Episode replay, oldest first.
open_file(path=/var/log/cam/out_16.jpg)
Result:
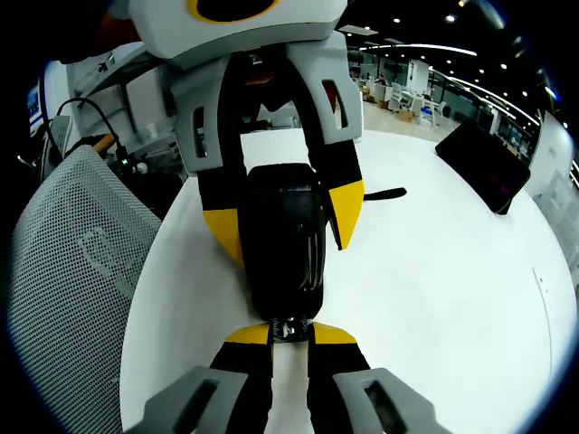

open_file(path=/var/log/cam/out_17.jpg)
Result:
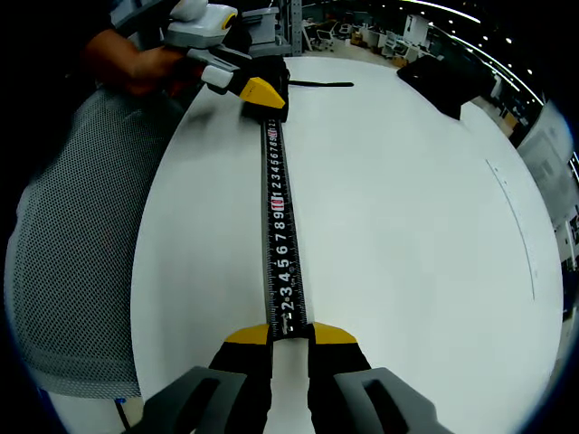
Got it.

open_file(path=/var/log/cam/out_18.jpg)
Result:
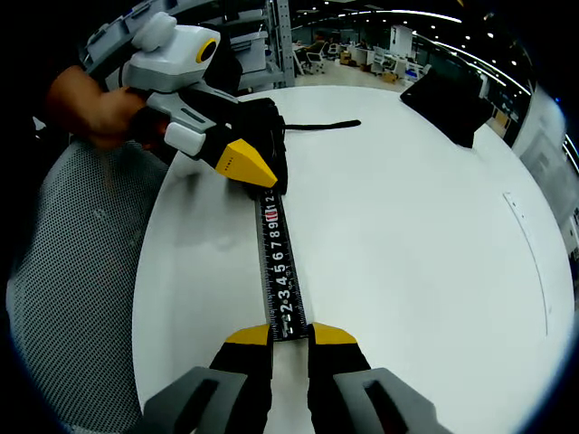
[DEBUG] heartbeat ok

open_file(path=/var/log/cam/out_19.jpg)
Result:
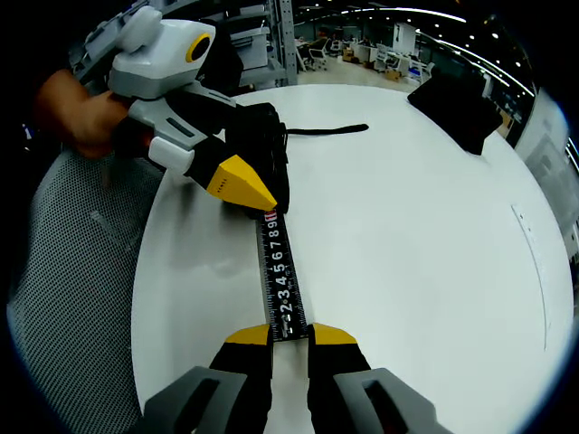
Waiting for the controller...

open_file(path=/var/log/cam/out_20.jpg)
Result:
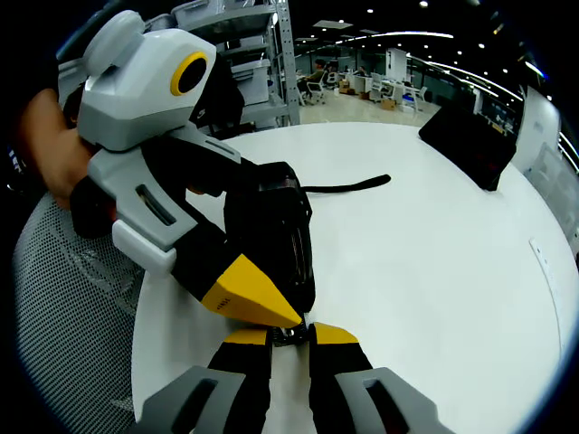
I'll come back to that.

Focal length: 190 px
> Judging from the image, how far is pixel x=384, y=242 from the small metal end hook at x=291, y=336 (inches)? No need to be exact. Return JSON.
{"estimate_in": 5}
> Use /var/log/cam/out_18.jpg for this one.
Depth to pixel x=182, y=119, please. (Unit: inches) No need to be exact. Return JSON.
{"estimate_in": 4}
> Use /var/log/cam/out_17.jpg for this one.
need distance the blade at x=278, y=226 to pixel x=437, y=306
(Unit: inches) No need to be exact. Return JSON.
{"estimate_in": 6}
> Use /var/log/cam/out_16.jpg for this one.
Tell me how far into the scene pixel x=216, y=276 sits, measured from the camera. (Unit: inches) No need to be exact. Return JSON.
{"estimate_in": 6}
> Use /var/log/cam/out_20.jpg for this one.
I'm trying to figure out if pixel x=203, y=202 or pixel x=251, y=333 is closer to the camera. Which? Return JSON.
{"estimate": "pixel x=251, y=333"}
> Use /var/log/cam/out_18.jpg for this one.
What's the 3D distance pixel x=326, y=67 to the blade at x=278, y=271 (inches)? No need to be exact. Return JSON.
{"estimate_in": 180}
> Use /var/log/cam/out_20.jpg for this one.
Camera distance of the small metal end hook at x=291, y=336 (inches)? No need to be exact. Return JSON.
{"estimate_in": 4}
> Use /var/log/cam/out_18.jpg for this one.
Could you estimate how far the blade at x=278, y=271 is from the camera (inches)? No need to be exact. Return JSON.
{"estimate_in": 5}
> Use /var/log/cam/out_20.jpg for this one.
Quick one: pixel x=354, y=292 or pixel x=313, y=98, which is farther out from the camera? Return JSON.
{"estimate": "pixel x=313, y=98"}
